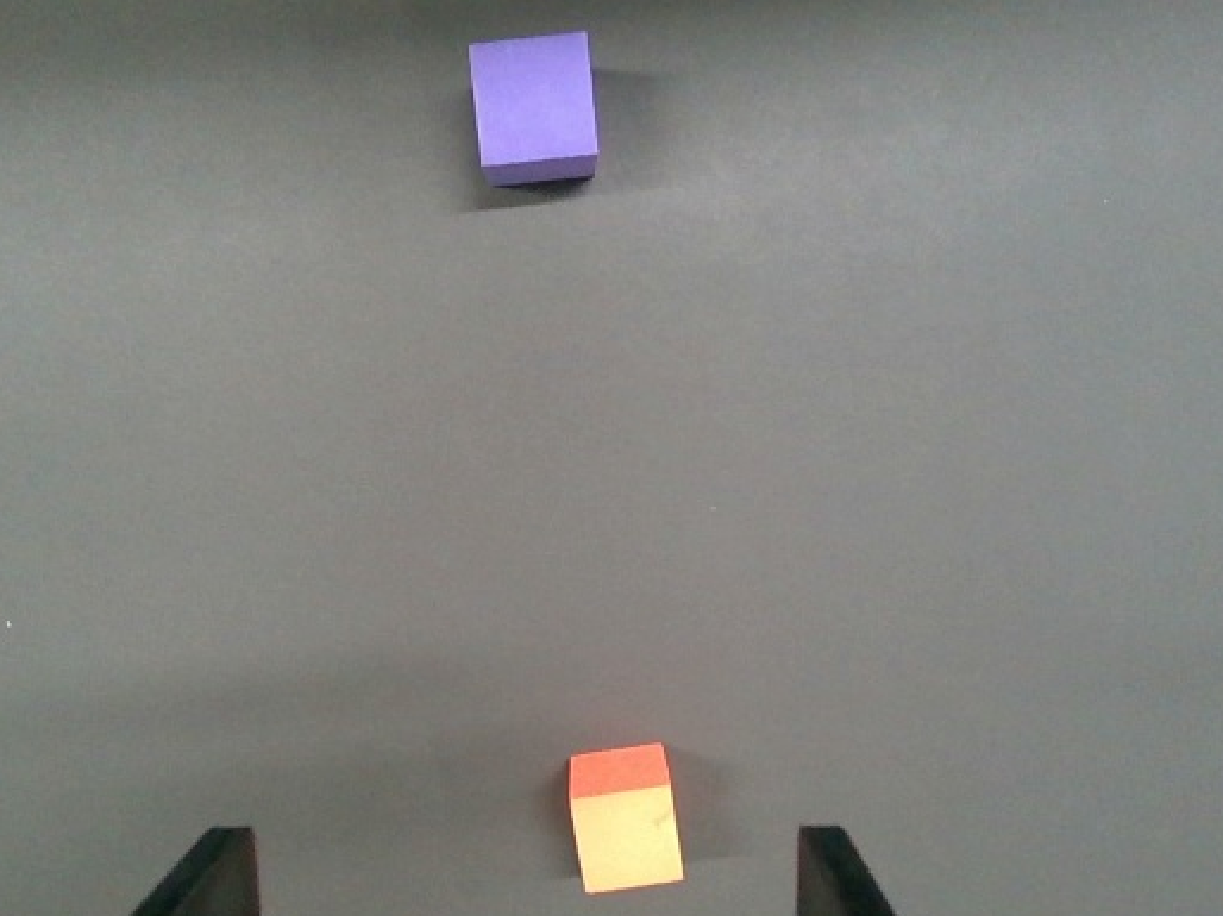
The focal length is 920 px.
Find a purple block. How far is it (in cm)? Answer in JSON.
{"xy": [534, 101], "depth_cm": 47.2}
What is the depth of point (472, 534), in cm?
57.5
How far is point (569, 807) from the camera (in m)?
0.611
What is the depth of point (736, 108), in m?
0.526
